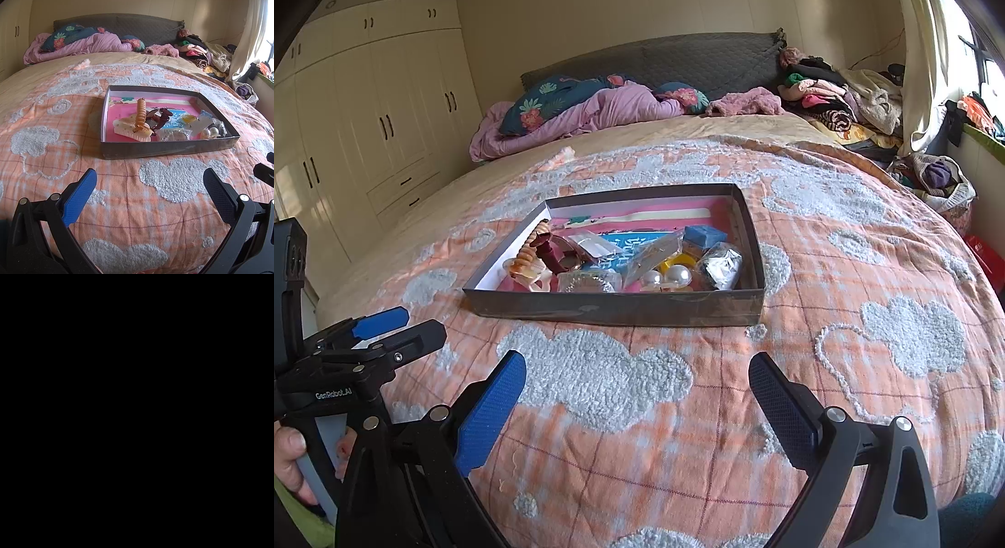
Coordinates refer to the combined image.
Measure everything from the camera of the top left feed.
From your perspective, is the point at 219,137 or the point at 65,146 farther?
the point at 219,137

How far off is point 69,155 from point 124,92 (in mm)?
240

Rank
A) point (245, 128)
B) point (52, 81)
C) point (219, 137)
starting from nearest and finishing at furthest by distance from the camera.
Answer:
point (219, 137), point (245, 128), point (52, 81)

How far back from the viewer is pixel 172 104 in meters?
0.375

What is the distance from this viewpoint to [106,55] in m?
1.037

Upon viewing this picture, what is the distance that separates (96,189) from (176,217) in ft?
0.399

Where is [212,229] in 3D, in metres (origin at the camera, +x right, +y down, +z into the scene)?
(0.110, 0.143, 0.139)

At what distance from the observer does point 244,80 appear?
1298mm

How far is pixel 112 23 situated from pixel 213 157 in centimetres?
214.7

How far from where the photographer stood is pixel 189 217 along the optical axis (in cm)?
15.4

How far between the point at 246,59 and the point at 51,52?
2.383 m

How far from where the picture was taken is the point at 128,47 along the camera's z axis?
49.30 inches

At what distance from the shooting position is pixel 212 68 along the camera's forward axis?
1.380 m

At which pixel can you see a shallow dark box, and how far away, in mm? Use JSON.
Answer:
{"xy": [166, 147], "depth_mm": 215}

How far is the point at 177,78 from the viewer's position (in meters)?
0.628

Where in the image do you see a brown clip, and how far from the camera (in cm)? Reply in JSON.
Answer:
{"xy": [160, 118], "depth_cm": 21.8}

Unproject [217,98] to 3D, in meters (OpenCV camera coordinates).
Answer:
(0.359, -0.174, 0.489)

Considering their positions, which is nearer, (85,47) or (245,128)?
(245,128)

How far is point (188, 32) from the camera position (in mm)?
1428

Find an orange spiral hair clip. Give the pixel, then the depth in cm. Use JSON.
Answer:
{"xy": [140, 113], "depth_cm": 22.8}
